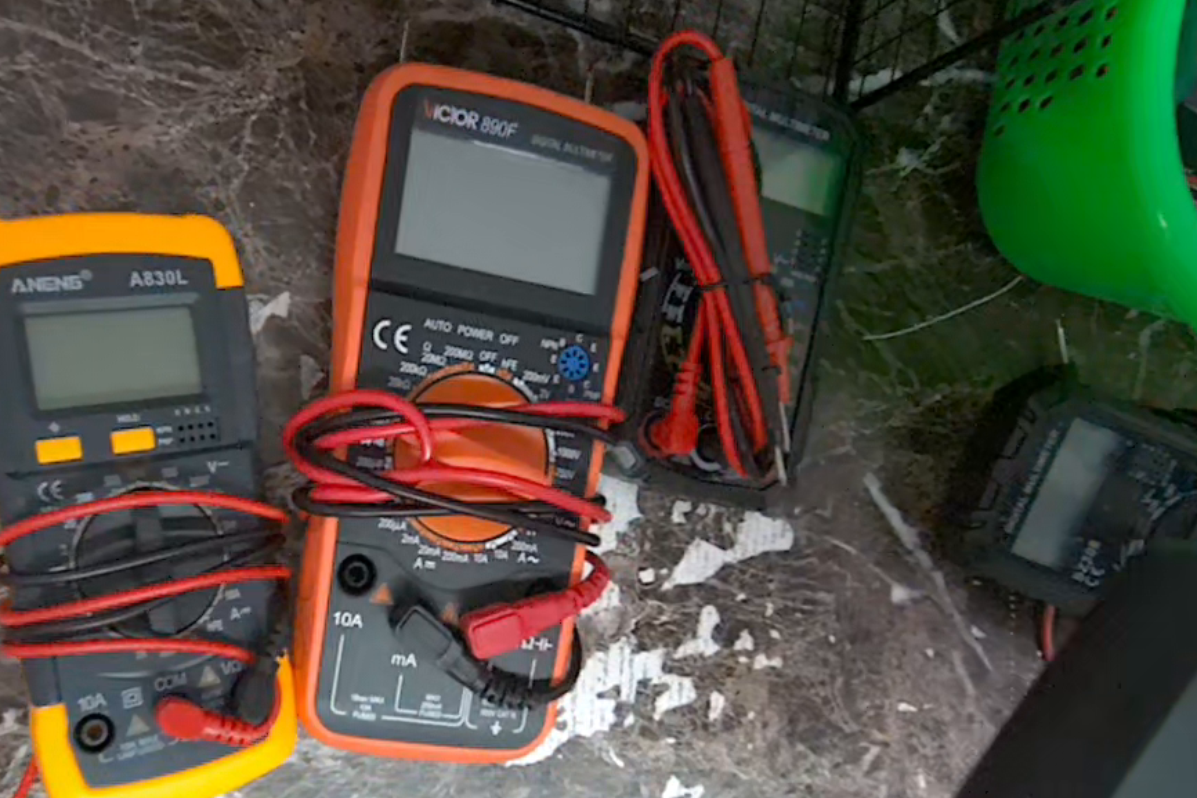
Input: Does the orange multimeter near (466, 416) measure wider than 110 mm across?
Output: No
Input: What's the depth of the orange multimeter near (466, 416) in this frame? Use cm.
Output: Approx. 23.7 cm
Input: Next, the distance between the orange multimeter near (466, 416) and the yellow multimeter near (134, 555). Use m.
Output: Approx. 0.087 m
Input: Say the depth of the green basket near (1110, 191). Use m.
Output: Approx. 0.240 m
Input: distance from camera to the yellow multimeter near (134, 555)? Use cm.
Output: Approx. 22.3 cm
